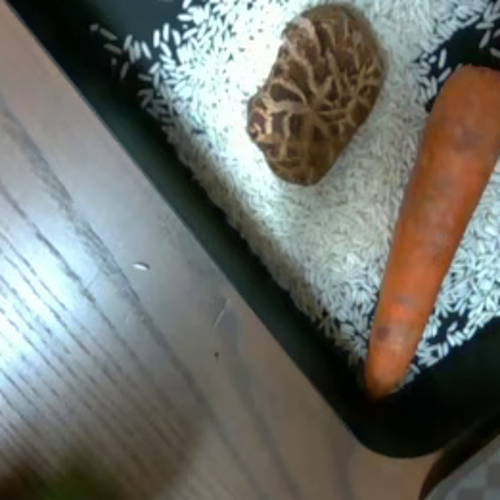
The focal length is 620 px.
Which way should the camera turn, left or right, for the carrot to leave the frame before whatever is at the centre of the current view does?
left

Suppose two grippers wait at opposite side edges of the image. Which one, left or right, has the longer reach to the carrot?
left

